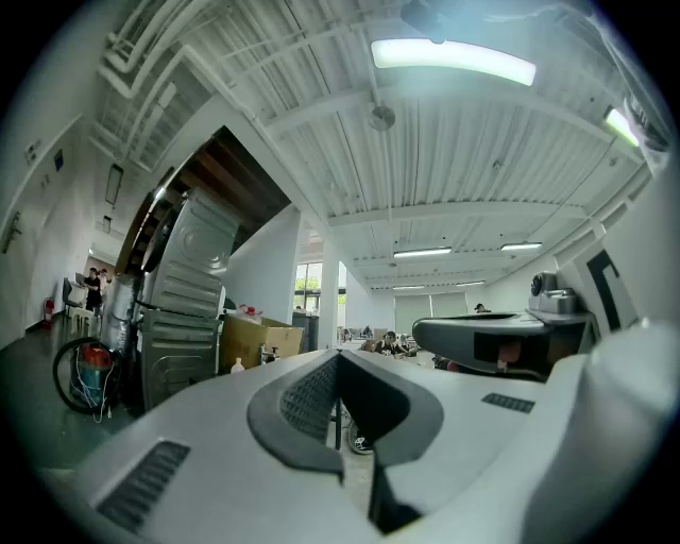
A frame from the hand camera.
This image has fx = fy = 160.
estimated depth of point (267,185) ... 1.8 m.
straight-line distance point (267,185) to point (247,327) ... 1.7 m.
nearest pick (point (426,231), point (247,327)) ... Point (247,327).
Euclidean point (241,271)–point (313,344) ... 1.6 m.
depth order point (241,271) vs point (313,344) - farther ... Point (313,344).
est. distance point (426,231) to point (214,227) ... 3.2 m.
range to point (355,172) ... 1.8 m.
point (214,227) camera distance ... 1.0 m.
